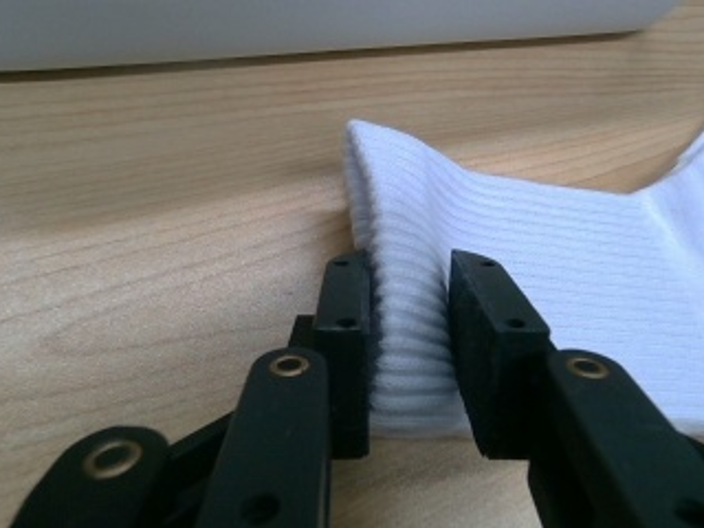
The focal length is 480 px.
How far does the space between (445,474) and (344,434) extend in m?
0.092

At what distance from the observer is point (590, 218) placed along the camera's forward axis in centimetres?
20.1

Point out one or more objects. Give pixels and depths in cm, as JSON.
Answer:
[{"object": "sock", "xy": [559, 273], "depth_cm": 18.6}]

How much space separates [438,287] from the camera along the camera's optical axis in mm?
122

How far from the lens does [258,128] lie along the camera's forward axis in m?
0.179

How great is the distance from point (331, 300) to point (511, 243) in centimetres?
11.7

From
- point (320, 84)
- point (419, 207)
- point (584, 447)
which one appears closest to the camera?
point (584, 447)

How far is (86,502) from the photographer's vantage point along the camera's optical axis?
52 mm

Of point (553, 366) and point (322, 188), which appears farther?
point (322, 188)

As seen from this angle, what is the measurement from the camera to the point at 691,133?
0.834ft

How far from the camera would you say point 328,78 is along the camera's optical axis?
0.197 metres

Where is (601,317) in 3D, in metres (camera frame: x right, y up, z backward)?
(0.097, -0.021, -0.182)

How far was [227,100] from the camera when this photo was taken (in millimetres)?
178

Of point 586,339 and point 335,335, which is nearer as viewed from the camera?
point 335,335

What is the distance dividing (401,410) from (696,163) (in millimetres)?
232

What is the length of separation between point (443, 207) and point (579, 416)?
0.383ft

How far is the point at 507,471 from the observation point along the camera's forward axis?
166 mm

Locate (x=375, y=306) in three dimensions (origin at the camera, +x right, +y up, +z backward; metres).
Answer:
(0.005, -0.009, -0.105)
